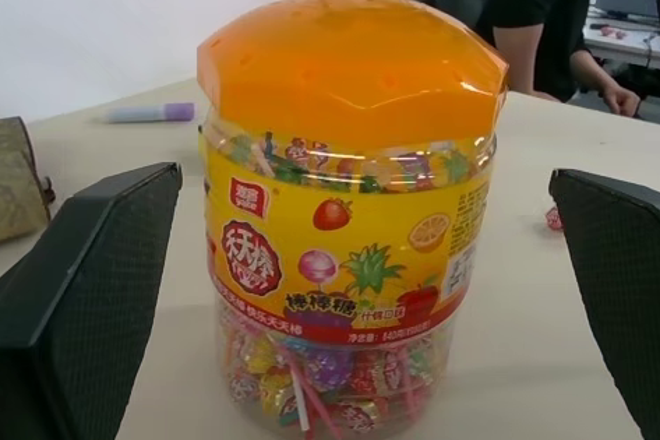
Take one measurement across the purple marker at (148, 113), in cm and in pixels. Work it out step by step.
Real size ≈ 9.1 cm
Edge pixels: (106, 114), (194, 112)
Size in pixels = sqrt((194 - 106)^2 + (114 - 112)^2) = 88 px
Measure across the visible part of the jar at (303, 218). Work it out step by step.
Real size ≈ 10.7 cm
Edge pixels: (207, 218), (482, 218)
Size in pixels = 482 - 207 = 275 px
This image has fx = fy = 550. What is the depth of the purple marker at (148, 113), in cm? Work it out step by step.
Depth = focal length * real size / size in pixels = 550 * 9.1 / 88 = 56.9 cm
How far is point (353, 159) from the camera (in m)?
0.179
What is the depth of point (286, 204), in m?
0.186
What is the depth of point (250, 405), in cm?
24.1
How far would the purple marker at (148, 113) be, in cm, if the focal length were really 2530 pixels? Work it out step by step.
Depth = focal length * real size / size in pixels = 2530 * 9.1 / 88 = 261.6 cm
